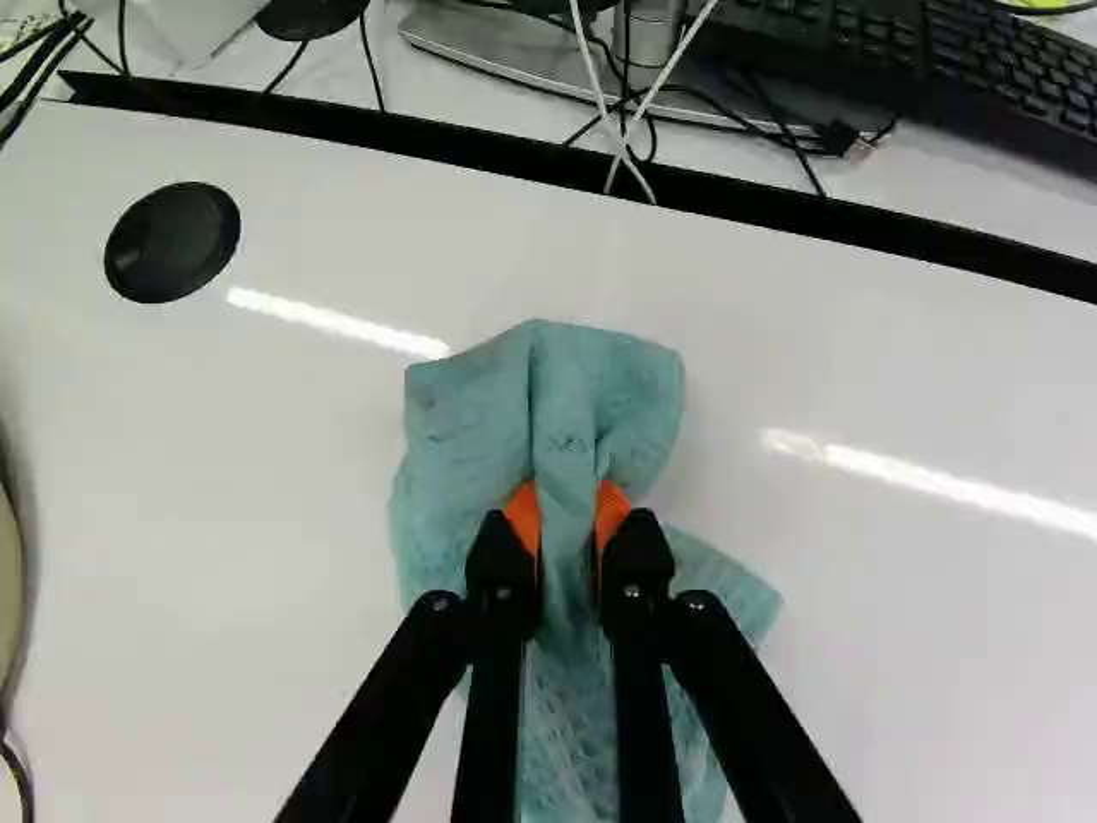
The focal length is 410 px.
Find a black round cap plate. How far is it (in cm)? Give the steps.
Position in the image: (170, 242)
Opposite edges: (119, 294), (224, 190)
Apparent size = √((224 − 119)² + (294 − 190)²) = 148 px
True size ≈ 9.1 cm
Distance from the camera = focal length × true size ÷ apparent size = 410 × 9.1 ÷ 148 = 25.2 cm
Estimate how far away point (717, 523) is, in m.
0.211
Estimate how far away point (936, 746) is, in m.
0.185
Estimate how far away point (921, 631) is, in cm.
19.7
